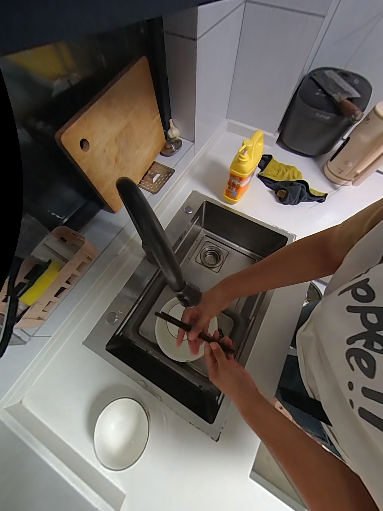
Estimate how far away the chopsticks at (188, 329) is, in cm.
41.8
